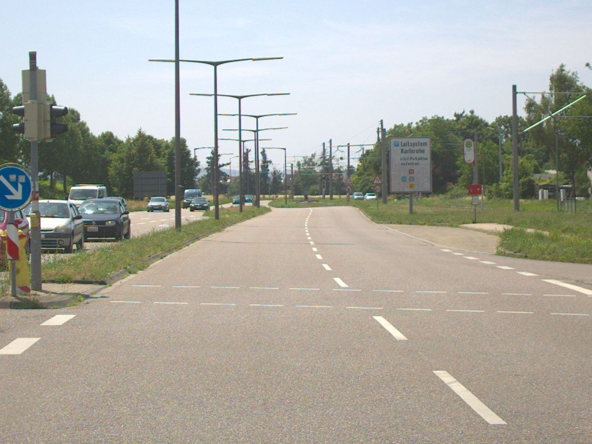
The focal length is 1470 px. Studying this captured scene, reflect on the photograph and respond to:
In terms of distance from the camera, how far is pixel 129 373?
1236cm

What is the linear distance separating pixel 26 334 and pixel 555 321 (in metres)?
6.60

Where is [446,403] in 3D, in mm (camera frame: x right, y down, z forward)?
(1105, 1324, 10832)

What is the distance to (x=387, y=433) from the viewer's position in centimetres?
946

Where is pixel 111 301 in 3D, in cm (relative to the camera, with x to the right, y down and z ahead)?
(-261, 112, 2074)

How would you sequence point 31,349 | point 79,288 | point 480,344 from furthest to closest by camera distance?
point 79,288, point 480,344, point 31,349

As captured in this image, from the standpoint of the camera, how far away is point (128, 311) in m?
19.1

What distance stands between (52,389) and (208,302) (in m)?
9.41

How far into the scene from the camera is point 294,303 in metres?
20.9

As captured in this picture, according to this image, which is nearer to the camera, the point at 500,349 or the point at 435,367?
the point at 435,367

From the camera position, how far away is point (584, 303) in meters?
21.7

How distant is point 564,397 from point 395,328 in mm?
5890

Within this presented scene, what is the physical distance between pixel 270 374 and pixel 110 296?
9.66m

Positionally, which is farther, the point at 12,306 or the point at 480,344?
the point at 12,306

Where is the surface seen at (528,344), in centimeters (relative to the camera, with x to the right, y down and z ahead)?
(242, 127, 1541)

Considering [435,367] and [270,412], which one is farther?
[435,367]

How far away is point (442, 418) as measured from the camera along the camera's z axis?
1013 cm

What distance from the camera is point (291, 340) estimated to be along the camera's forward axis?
15.4 m

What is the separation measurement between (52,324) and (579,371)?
6631 millimetres

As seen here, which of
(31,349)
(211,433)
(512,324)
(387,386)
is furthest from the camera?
(512,324)

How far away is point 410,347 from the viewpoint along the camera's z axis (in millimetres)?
14958

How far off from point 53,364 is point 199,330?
348 centimetres

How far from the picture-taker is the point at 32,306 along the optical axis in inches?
779
